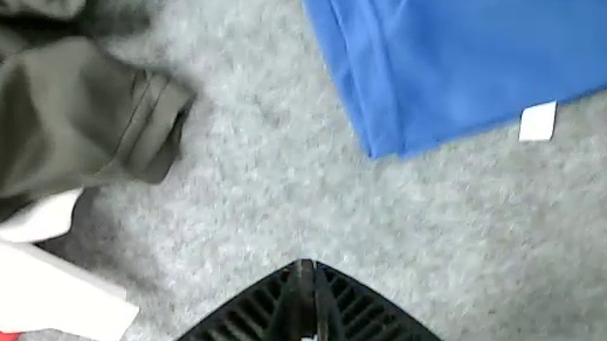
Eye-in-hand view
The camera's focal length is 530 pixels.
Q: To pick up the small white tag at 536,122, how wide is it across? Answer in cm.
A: Around 1.5 cm.
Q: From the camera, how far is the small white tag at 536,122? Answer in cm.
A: Around 23.7 cm.
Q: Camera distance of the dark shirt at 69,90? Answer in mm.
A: Around 209 mm.
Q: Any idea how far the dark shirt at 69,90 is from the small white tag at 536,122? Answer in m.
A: Around 0.196 m.
